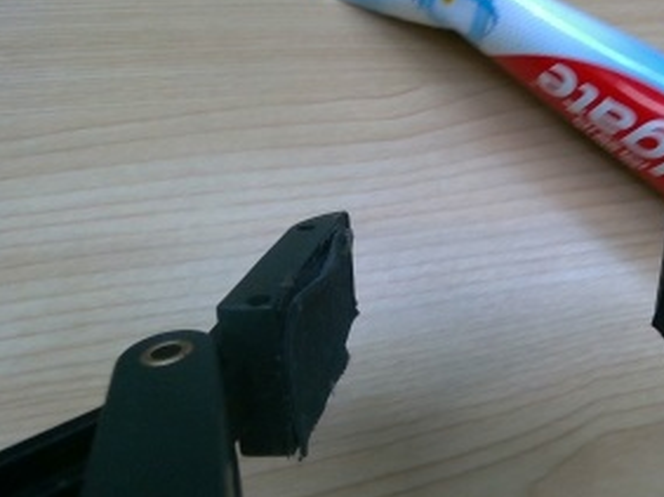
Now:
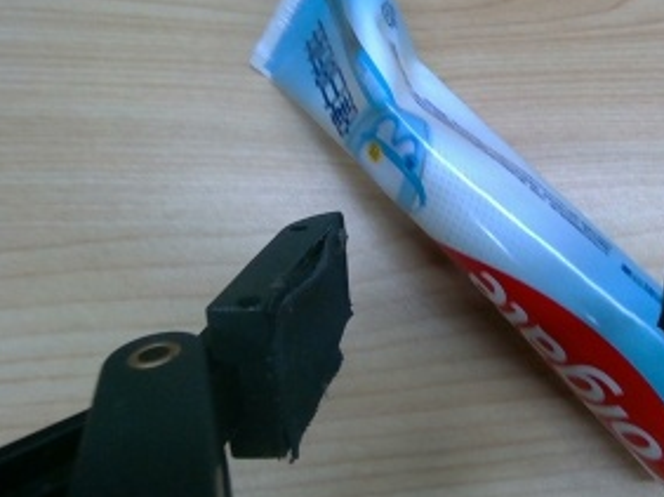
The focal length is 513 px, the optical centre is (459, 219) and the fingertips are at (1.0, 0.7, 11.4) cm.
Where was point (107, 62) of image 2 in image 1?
out of view
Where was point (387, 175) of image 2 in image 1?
[460, 11]
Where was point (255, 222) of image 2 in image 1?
[338, 92]
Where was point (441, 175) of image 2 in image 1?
[511, 0]
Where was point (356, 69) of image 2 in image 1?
out of view
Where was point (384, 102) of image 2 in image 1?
out of view
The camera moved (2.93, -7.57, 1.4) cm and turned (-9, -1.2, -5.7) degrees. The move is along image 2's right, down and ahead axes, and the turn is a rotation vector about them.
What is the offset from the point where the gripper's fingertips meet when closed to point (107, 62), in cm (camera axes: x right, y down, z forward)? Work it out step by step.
Same point in image 1: out of view, so can't triangulate
Depth by eye ~ 16.8 cm
Right of the camera ~ -11.7 cm
Down from the camera ~ -5.2 cm
From the fingertips = (right, down, depth) - fingertips = (-11.7, -5.2, 16.8) - (1.0, 0.7, 11.4) = (-12.7, -5.9, 5.4) cm
Would closing now pinch that exact spot? no
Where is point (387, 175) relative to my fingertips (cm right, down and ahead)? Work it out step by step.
Same point in image 1: (460, 11)
Lens distortion: small
Corrected for the turn = (460, 11) rotated by (9, 1.2, 5.7) degrees = (498, -88)
Shift in y = -88 - 175 = -263 px
Pixels from centre = -88 - 219 = -307 px
Depth = (focal length * move down - pixels from centre * move ahead) / shift = (513 * (-7.57) - (-307) * 1.4) / (-263) = (-3883.41 - (-429.8)) / (-263) = -3453.61 / (-263) = 13.1 cm
Right of the camera = (x - centre x) * depth / focal length = (387 - 459) * 13.1 / 513 = -1.8 cm
Down from the camera = (y - centre y) * depth / focal length = (175 - 219) * 13.1 / 513 = -1.1 cm
From the fingertips = (right, down, depth) - fingertips = (-1.8, -1.1, 13.1) - (1.0, 0.7, 11.4) = (-2.8, -1.8, 1.7) cm
Would closing now pinch that exact spot? no
